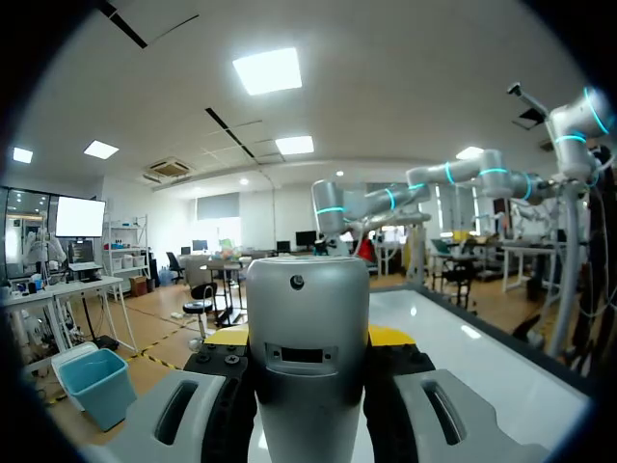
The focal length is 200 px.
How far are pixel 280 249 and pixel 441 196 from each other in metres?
4.09

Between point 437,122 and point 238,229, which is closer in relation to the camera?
point 437,122

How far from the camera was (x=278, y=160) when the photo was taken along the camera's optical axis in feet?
12.94

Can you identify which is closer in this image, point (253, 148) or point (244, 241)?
point (253, 148)

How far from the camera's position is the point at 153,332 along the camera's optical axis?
5.476 feet

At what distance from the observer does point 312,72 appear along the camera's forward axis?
1552 millimetres

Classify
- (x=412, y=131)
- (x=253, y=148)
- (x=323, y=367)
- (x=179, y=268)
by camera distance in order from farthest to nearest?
(x=179, y=268)
(x=253, y=148)
(x=412, y=131)
(x=323, y=367)

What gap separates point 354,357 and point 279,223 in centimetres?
501.8

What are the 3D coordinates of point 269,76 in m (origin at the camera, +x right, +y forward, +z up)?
(-0.429, 1.496, 1.582)

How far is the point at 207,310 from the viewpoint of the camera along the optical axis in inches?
64.04

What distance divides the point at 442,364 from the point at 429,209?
15.583 feet

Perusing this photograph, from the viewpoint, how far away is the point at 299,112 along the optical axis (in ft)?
7.56

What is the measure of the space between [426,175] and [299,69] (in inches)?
63.44

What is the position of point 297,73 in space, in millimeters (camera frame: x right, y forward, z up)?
(-156, 1509, 1609)

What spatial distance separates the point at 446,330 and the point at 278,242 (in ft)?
15.23

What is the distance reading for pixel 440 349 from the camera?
12.41 inches

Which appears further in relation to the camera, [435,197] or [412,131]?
[435,197]

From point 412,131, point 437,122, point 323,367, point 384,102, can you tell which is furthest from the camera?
point 412,131

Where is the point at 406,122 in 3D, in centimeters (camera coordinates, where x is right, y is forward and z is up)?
(137.0, 243.0, 172.1)

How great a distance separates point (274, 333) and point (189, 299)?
3.95 m

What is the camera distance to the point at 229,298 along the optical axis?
9.248 feet

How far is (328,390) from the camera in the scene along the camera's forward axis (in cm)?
6.4

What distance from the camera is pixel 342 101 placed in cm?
208.5
